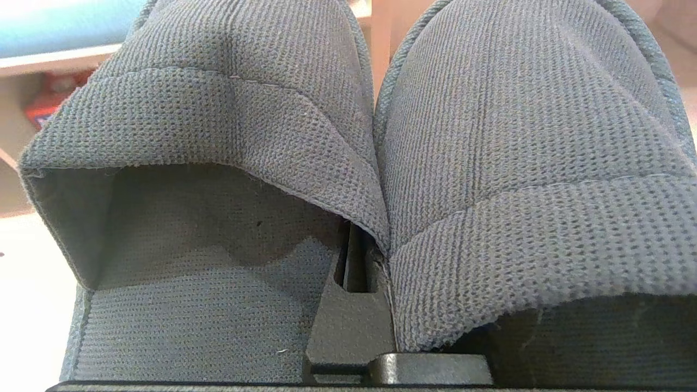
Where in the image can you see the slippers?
(506,179)

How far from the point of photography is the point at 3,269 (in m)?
0.835

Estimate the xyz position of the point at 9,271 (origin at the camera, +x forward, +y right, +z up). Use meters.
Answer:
(0.832, -0.817, -0.179)

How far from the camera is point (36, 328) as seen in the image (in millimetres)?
743

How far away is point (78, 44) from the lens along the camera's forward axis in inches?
23.92

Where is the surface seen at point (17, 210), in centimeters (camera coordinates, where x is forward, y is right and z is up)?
(85.9, -82.5, -3.6)

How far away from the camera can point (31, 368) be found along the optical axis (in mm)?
693

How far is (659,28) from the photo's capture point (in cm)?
127.4

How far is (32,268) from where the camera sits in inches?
32.80

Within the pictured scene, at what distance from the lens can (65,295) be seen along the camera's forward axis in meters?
0.784

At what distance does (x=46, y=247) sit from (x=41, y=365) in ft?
0.994

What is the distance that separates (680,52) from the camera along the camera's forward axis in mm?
1189
